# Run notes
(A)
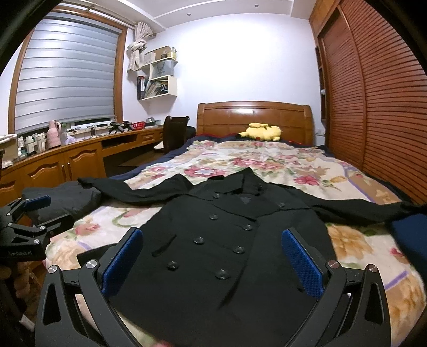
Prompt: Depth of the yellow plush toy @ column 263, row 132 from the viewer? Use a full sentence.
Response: Along the camera's viewing axis, the yellow plush toy @ column 263, row 132 is 1.41 m out.

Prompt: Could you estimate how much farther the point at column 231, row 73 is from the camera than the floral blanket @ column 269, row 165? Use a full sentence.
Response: The extra depth of the point at column 231, row 73 over the floral blanket @ column 269, row 165 is 0.71 m.

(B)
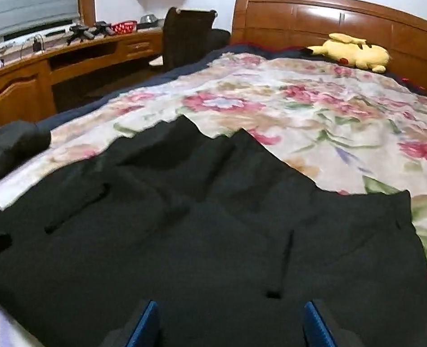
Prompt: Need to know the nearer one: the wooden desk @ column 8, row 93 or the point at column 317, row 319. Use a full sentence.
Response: Between the wooden desk @ column 8, row 93 and the point at column 317, row 319, the one closer to the camera is the point at column 317, row 319.

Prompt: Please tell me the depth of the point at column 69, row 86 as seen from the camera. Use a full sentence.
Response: The image puts the point at column 69, row 86 at a depth of 1.16 m.

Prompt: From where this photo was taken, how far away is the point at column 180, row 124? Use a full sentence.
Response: The point at column 180, row 124 sits 0.32 m from the camera.

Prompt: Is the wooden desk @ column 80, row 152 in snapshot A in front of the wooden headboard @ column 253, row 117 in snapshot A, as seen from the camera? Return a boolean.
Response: true

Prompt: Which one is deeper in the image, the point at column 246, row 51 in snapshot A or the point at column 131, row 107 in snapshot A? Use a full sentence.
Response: Measured from the camera, the farther of the point at column 131, row 107 in snapshot A and the point at column 246, row 51 in snapshot A is the point at column 131, row 107 in snapshot A.

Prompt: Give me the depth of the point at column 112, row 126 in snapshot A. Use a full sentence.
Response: In camera coordinates, the point at column 112, row 126 in snapshot A has a depth of 1.31 m.

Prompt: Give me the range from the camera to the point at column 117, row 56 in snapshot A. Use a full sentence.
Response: The z-distance from the camera to the point at column 117, row 56 in snapshot A is 1.20 m.

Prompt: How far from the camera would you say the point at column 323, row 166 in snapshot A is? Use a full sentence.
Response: Along the camera's viewing axis, the point at column 323, row 166 in snapshot A is 0.68 m out.

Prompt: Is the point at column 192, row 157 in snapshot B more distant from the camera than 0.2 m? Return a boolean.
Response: true

